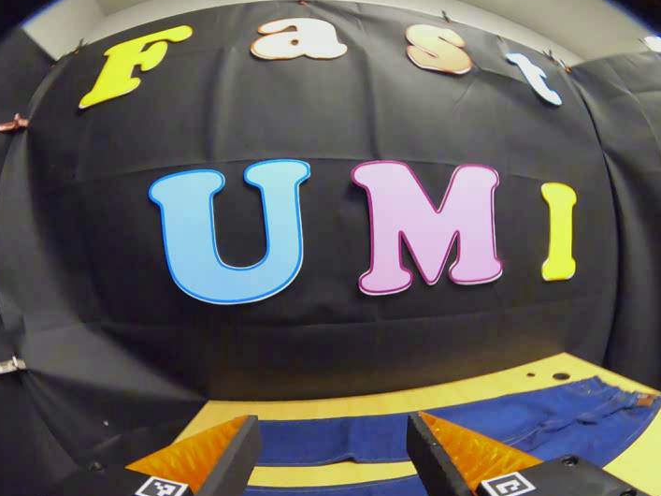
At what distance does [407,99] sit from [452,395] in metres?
0.790

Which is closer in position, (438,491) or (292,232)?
(438,491)

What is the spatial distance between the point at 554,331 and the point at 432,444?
88.0 centimetres

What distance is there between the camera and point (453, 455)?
0.256 feet

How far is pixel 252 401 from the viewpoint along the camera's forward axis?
2.133 feet

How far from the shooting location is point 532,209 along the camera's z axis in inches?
23.94

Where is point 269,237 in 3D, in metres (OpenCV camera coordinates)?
(-0.110, -0.024, 0.536)

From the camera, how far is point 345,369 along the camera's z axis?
0.622 m

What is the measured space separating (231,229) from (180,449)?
1.569 ft

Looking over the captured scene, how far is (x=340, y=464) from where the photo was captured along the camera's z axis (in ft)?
1.327

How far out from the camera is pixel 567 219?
63.0 cm

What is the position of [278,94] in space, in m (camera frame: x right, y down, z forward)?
(-0.103, -0.355, 0.524)

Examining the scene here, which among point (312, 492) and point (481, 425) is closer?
point (312, 492)

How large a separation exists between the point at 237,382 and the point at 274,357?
0.429 ft

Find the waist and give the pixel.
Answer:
(623, 407)

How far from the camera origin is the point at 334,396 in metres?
0.652

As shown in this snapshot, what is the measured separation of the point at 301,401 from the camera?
26.16 inches
